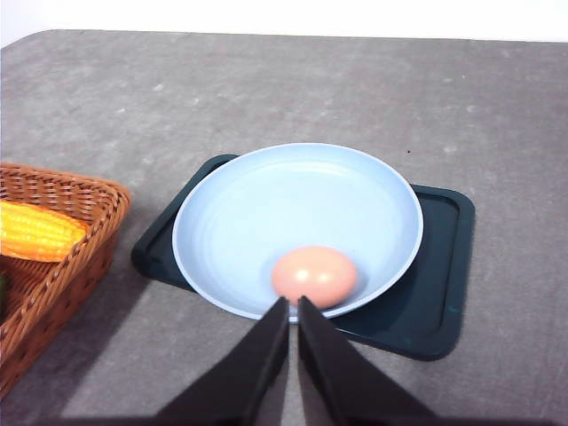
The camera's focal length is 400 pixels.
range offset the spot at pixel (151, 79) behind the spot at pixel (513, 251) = 0.297 m
